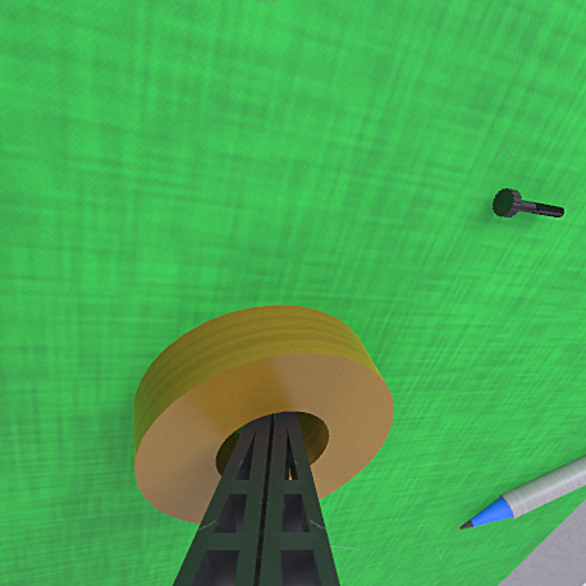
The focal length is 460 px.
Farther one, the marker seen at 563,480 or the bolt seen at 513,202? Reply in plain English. Between the bolt seen at 513,202 and the marker seen at 563,480, the one that lies farther from the camera is the marker.
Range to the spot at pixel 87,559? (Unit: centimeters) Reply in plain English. The spot at pixel 87,559 appears at a camera distance of 16.3 centimeters.
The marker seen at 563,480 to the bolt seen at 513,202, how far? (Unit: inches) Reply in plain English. Measured point to point, the marker seen at 563,480 and the bolt seen at 513,202 are 7.3 inches apart.
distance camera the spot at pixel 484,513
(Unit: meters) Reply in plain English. The depth of the spot at pixel 484,513 is 0.230 meters.
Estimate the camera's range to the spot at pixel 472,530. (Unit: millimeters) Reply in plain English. The estimated depth of the spot at pixel 472,530 from the camera is 255 millimeters.
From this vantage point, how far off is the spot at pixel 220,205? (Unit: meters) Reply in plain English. The spot at pixel 220,205 has a depth from the camera of 0.100 meters.
